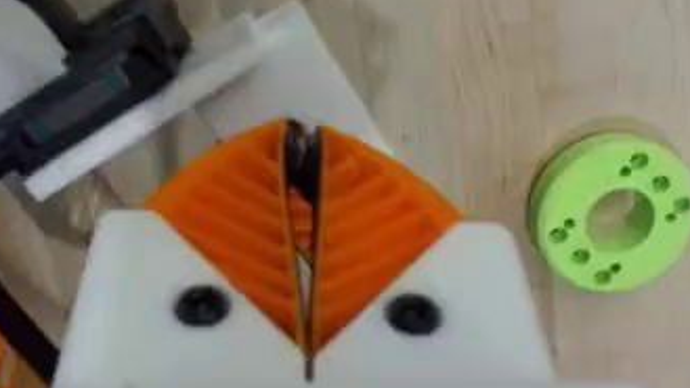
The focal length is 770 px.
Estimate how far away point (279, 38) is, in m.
0.20
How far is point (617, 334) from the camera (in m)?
0.45
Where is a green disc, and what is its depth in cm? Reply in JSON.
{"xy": [611, 212], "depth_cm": 42.7}
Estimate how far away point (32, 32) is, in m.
0.19
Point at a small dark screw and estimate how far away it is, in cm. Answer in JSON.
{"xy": [202, 303], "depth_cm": 14.0}
